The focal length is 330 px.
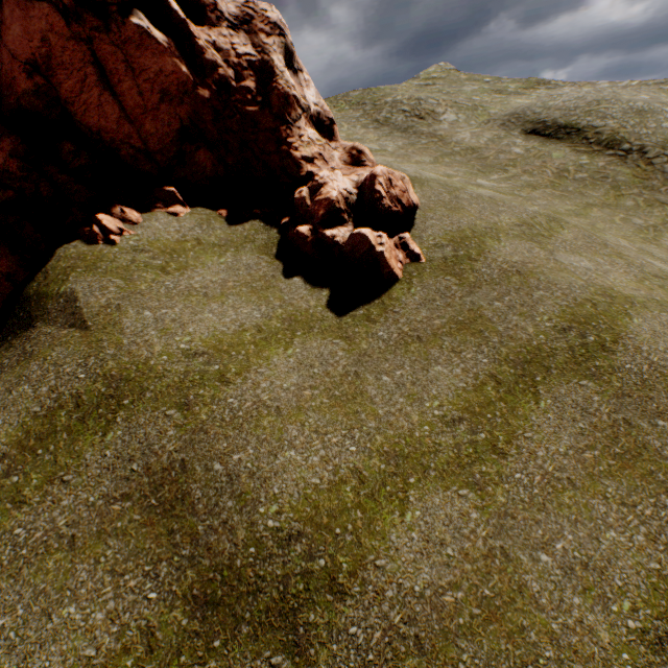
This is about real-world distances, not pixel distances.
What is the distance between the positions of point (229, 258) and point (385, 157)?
17642 millimetres

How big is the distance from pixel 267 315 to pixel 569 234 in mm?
8963

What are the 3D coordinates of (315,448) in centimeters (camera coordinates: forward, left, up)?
(494, 27, -169)

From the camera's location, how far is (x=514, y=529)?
14.7 feet

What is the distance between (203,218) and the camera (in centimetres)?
855

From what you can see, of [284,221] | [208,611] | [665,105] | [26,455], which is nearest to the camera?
[208,611]

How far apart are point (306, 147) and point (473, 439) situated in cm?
811

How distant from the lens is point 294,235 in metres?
7.94

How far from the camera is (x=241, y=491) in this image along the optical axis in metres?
4.48

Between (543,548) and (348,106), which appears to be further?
(348,106)

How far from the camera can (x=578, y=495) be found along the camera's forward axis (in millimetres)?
4719

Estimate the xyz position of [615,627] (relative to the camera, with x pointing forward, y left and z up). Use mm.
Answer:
(3895, -3280, -3426)

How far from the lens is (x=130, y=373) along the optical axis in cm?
540

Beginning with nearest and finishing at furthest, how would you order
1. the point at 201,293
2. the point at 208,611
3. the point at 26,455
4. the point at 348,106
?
1. the point at 208,611
2. the point at 26,455
3. the point at 201,293
4. the point at 348,106

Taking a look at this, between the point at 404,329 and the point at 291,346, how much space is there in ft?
7.31

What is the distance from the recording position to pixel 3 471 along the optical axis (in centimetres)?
469

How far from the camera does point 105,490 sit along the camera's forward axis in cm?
457

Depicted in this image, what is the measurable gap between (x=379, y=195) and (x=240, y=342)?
441 cm

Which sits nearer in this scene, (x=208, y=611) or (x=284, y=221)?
(x=208, y=611)

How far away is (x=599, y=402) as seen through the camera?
218 inches

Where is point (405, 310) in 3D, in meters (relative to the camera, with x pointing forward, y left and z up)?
(6.88, -1.47, 0.48)

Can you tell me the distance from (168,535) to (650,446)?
23.1ft

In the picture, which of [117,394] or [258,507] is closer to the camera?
[258,507]
